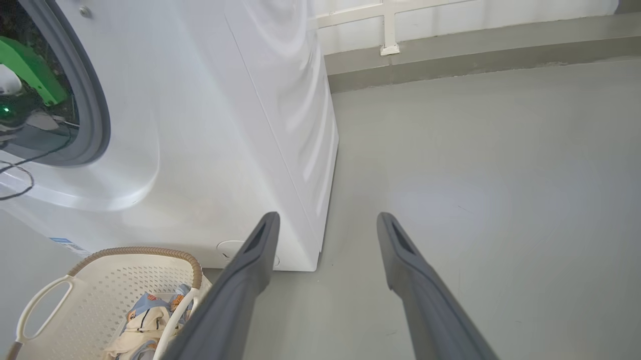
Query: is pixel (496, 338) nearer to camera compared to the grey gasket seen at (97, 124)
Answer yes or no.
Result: no
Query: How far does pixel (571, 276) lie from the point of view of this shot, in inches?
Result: The camera is 13.3 inches from pixel (571, 276).
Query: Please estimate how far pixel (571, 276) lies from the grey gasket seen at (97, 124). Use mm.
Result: That's roughly 647 millimetres.
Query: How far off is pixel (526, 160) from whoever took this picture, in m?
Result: 0.516 metres from the camera.
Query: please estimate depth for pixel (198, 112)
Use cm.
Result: 20.6 centimetres or so.
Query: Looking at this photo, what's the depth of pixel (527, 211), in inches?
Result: Looks like 16.9 inches.
